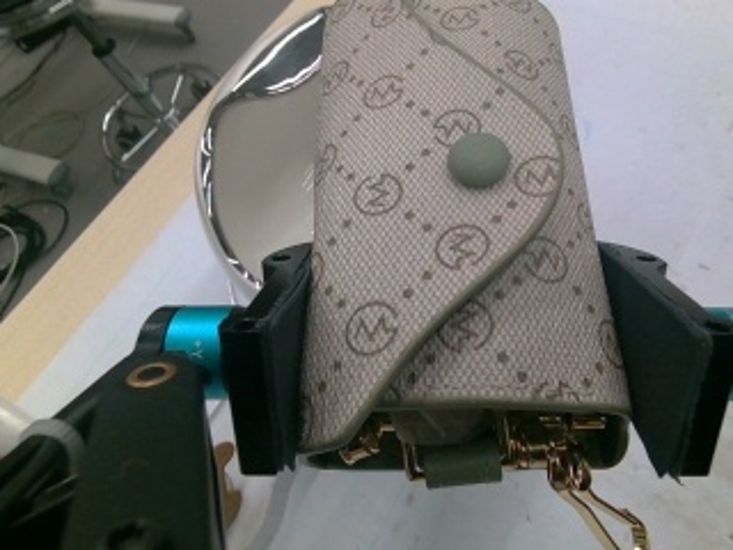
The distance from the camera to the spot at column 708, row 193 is 230 mm.
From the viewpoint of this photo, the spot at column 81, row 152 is 1422 mm away.
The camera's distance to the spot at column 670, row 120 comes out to 254 mm.
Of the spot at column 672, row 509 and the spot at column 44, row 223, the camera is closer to the spot at column 672, row 509.
